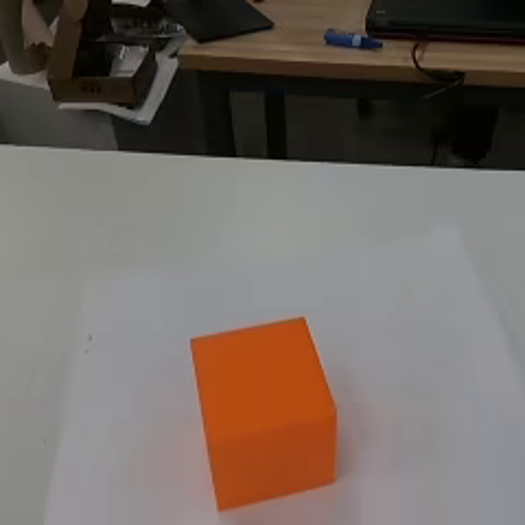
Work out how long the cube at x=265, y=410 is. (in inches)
4.6 inches, roughly.

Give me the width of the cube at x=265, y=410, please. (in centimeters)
It's about 8.2 centimeters across.

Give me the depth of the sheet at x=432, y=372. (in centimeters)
Somewhere near 53.6 centimeters.

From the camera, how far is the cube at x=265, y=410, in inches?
It's 16.5 inches away.

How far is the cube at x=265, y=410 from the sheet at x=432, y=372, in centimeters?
Roughly 17.4 centimeters.

